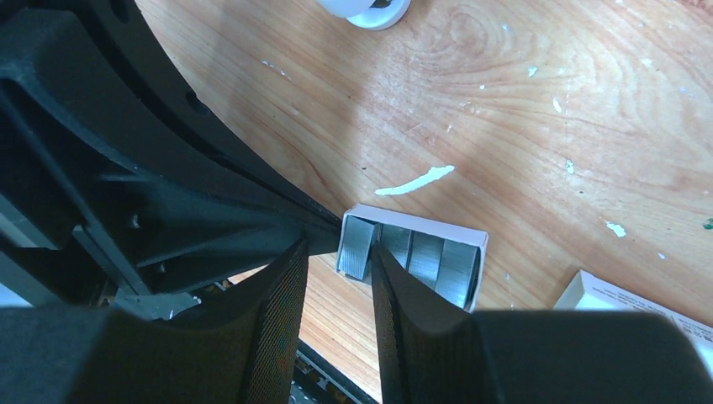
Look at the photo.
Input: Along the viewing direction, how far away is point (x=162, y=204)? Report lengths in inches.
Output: ~4.8 in
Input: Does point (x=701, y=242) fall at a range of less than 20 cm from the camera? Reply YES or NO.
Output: YES
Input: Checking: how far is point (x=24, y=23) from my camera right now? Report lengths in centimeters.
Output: ~7.3 cm
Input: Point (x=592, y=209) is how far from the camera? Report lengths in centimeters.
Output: ~12.3 cm
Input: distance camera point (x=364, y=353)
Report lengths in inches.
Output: ~7.1 in
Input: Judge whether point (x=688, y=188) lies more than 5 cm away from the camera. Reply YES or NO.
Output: YES
